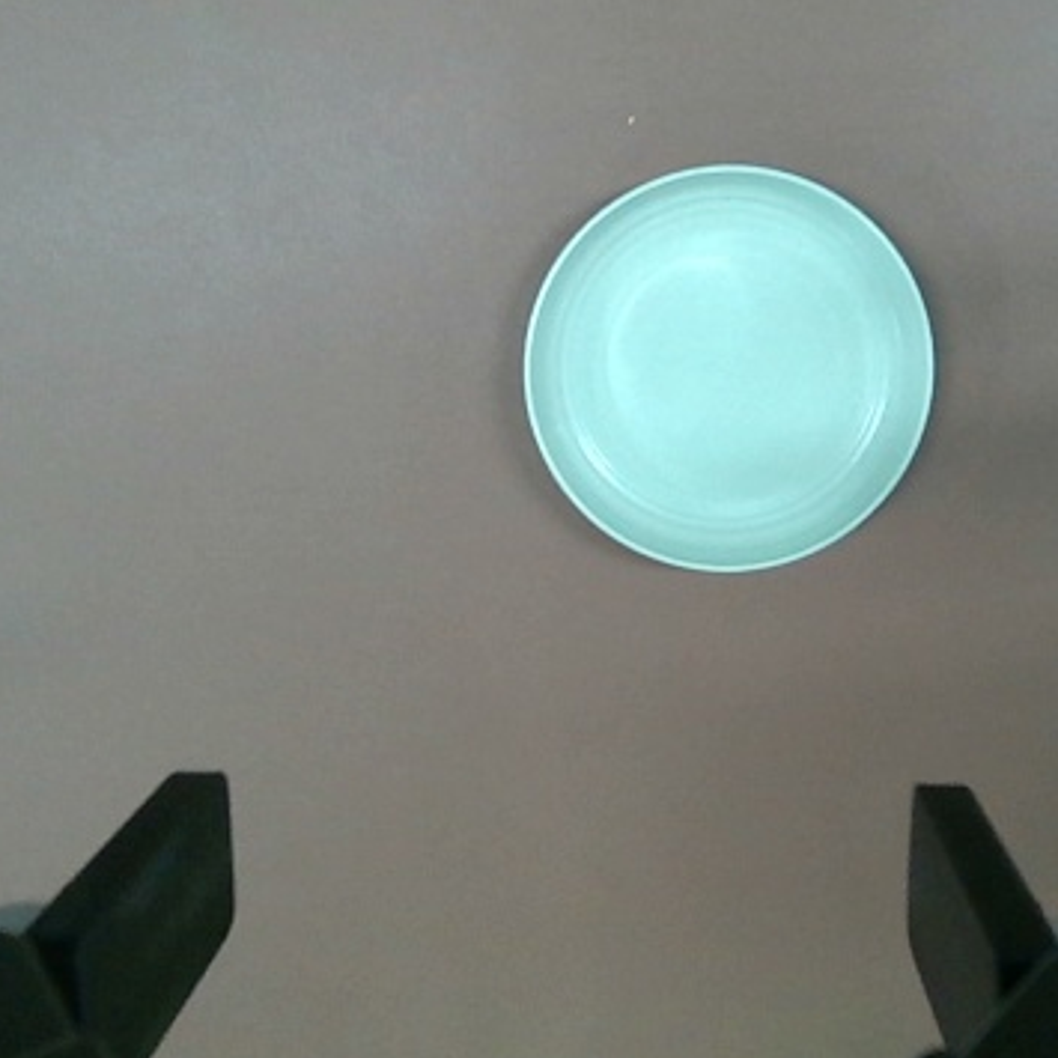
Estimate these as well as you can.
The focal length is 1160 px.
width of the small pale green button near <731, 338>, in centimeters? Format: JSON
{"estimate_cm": 18.2}
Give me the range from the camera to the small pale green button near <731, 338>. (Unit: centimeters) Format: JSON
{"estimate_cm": 53.3}
